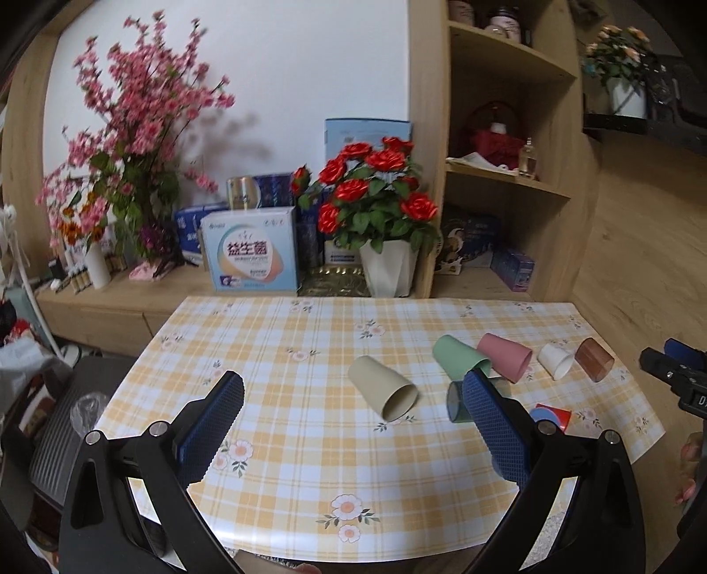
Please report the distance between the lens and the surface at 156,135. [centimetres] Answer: 43.3 centimetres
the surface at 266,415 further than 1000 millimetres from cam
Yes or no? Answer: no
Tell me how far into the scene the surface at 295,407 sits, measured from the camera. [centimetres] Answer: 40.9 centimetres
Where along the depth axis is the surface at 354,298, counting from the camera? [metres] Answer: 0.712 metres
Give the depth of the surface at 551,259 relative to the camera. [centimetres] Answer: 67.4 centimetres
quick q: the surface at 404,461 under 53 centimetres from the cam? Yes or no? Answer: yes
